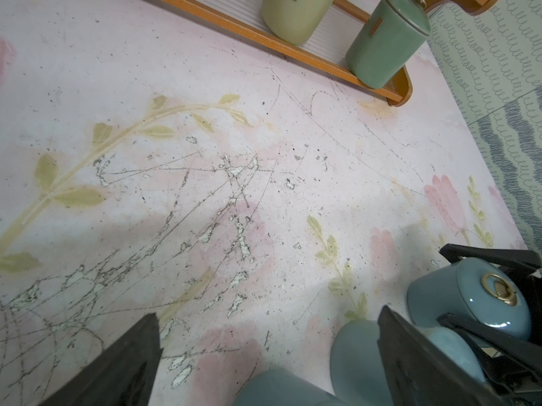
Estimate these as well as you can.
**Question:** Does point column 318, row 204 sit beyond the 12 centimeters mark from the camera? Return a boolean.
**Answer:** true

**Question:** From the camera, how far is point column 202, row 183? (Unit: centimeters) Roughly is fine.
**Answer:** approximately 21 centimeters

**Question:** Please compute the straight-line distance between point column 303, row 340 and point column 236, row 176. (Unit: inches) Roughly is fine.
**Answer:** approximately 6 inches

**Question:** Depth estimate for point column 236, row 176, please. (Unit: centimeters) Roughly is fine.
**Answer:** approximately 23 centimeters

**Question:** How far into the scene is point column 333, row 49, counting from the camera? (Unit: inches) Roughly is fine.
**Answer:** approximately 14 inches

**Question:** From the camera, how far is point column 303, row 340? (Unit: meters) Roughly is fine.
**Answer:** approximately 0.21 meters

